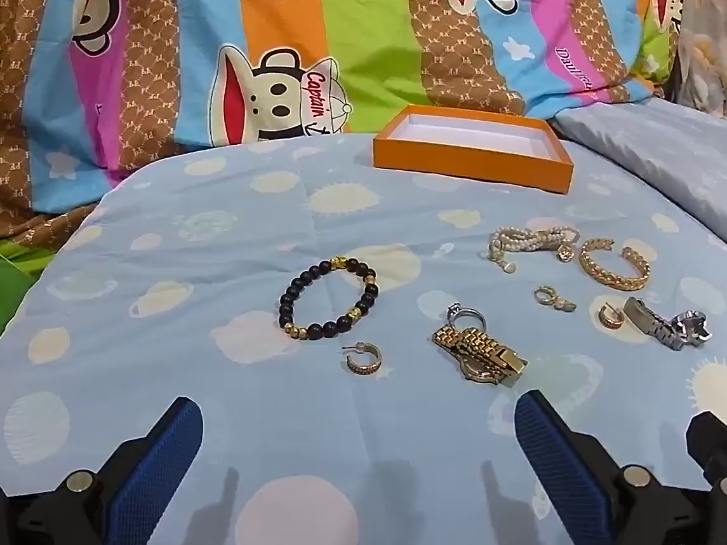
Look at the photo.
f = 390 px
Q: Is the gold cuff the wrong answer to 'which is more to the right in this image, the gold cuff or the gold watch?'
A. no B. yes
A: A
Q: If tape were laid horizontally from the left edge of the picture, which would it reach using less tape, the gold cuff or the gold watch?
A. the gold cuff B. the gold watch
A: B
